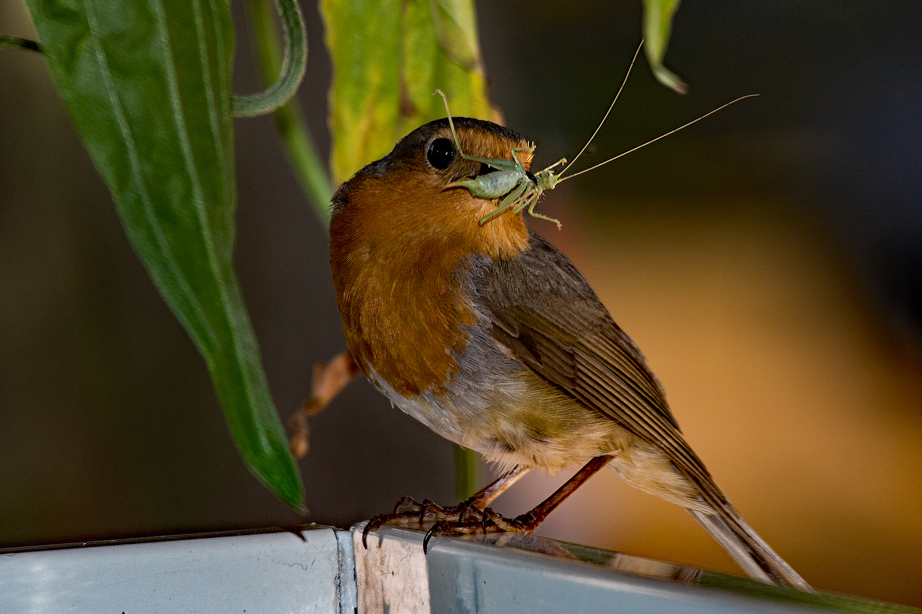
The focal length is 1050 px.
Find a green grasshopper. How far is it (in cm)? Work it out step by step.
Pixel: (543, 179)
Opposite edges: (449, 185), (756, 94)
Apparent size = √((756 - 449)² + (185 - 94)²) = 320 px
True size ≈ 6.4 cm
Depth = focal length · true size / apparent size = 1050 · 6.4 / 320 = 21.0 cm
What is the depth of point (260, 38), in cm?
26.5
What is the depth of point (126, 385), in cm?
25.0
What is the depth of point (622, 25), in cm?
28.9
